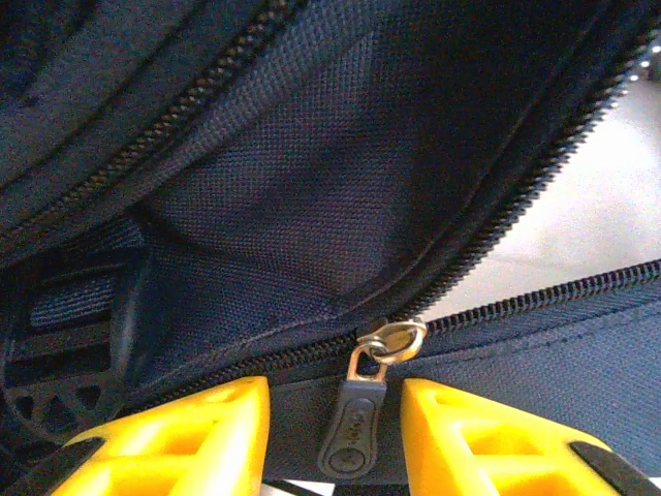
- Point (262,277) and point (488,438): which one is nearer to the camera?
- point (488,438)
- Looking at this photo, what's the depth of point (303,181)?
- 8.8 centimetres
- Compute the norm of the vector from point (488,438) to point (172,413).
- 5.6 centimetres
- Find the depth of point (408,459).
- 8.8 centimetres
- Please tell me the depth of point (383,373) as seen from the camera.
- 8.5 centimetres
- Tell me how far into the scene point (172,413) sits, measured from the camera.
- 7.2 centimetres
